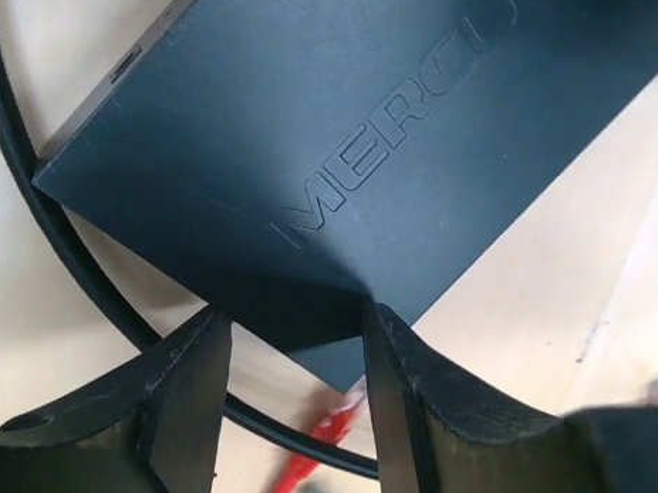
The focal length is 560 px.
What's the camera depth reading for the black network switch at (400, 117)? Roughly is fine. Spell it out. One hundred thirty-three millimetres.
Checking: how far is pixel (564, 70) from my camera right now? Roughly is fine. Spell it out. One hundred forty-one millimetres.
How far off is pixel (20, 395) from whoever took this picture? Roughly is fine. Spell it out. One hundred forty-nine millimetres.
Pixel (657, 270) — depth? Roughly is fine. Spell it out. Two hundred twenty-six millimetres.
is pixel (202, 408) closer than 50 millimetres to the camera No.
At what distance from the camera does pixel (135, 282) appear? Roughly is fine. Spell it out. One hundred forty-eight millimetres.
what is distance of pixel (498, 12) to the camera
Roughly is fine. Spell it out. One hundred thirty millimetres.
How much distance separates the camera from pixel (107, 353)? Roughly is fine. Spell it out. One hundred fifty-three millimetres.
